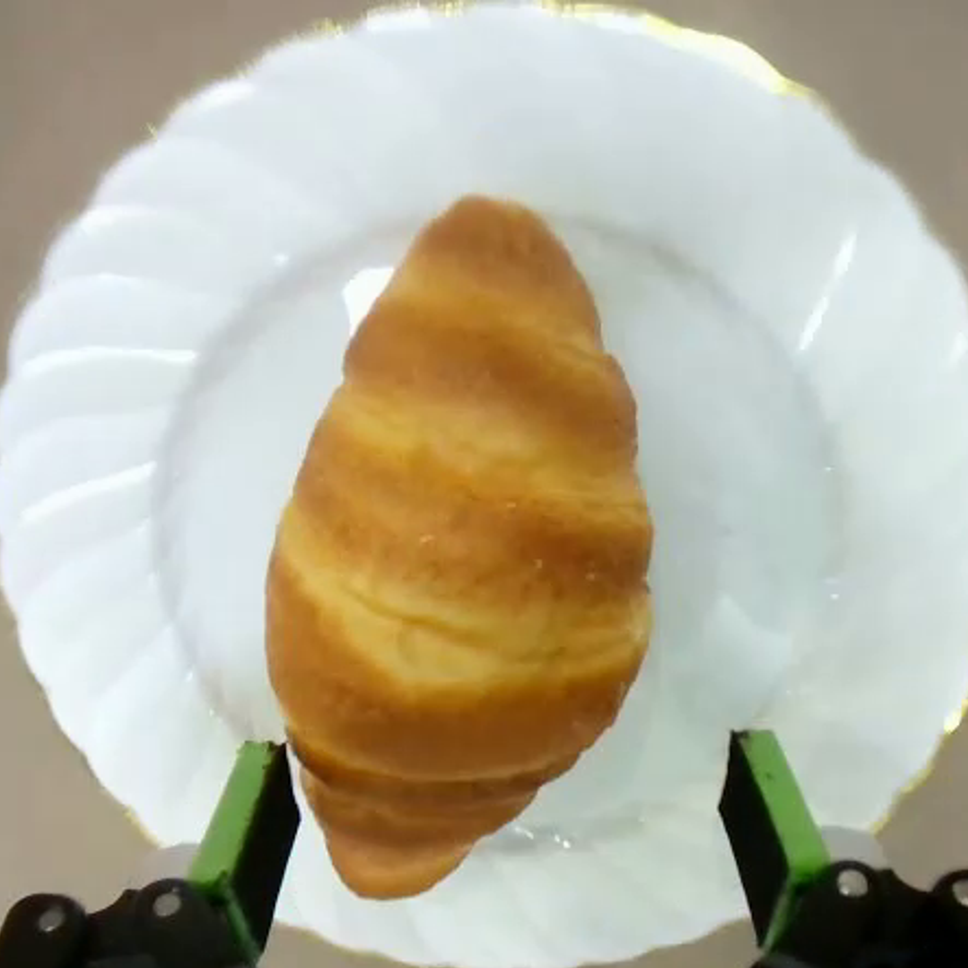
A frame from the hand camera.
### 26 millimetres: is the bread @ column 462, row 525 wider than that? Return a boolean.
true

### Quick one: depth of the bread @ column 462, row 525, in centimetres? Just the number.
11.6

